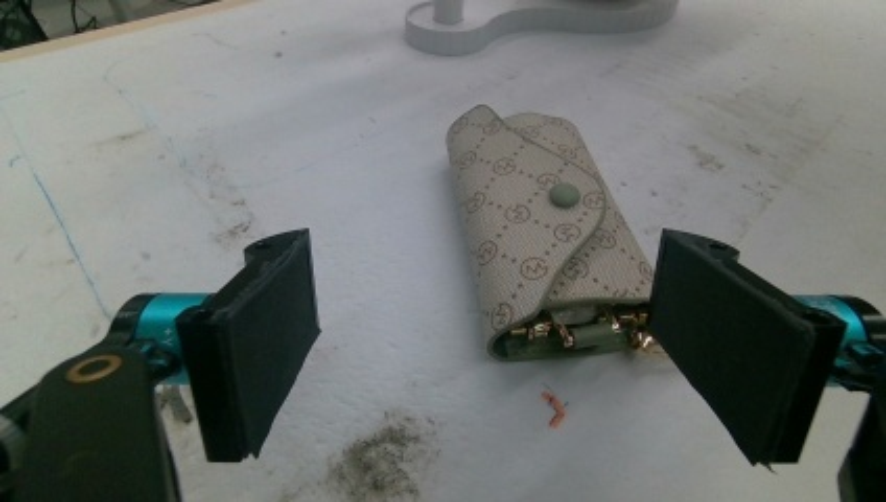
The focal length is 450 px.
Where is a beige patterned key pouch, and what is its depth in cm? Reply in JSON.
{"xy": [561, 266], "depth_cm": 13.8}
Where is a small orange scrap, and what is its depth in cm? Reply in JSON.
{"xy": [548, 396], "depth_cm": 14.0}
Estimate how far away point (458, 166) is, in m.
0.18
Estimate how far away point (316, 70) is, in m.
0.28
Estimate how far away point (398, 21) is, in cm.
33.3
